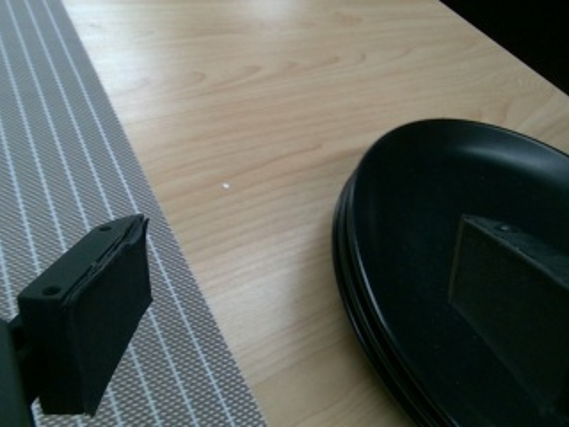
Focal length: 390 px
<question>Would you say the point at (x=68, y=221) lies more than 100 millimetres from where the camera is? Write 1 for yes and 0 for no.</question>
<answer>1</answer>
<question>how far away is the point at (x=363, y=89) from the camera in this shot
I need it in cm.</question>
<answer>The camera is separated from the point at (x=363, y=89) by 33.5 centimetres.</answer>
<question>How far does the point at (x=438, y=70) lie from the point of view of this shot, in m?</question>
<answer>In this image, the depth of the point at (x=438, y=70) is roughly 0.394 metres.</answer>
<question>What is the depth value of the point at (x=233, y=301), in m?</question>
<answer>The camera is separated from the point at (x=233, y=301) by 0.187 metres.</answer>
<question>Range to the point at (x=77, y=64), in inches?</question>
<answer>The distance from the camera to the point at (x=77, y=64) is 10.3 inches.</answer>
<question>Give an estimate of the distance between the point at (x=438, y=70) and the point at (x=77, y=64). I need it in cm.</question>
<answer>The straight-line distance between the point at (x=438, y=70) and the point at (x=77, y=64) is 32.9 centimetres.</answer>
